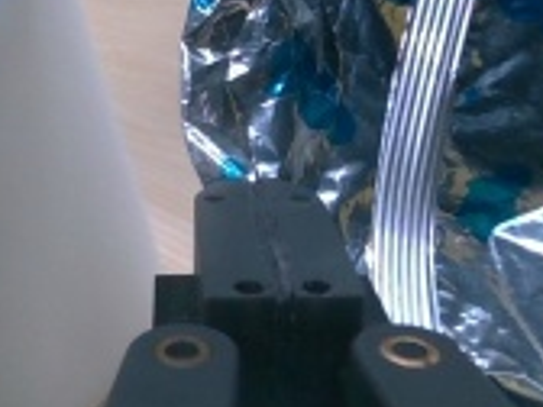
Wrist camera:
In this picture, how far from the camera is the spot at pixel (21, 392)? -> 23.8 cm
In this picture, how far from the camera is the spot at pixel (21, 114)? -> 19.3 cm
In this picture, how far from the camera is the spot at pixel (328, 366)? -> 8.1 cm
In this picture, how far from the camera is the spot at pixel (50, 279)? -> 22.9 cm
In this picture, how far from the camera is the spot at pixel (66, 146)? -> 21.6 cm
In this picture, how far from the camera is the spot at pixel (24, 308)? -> 22.3 cm
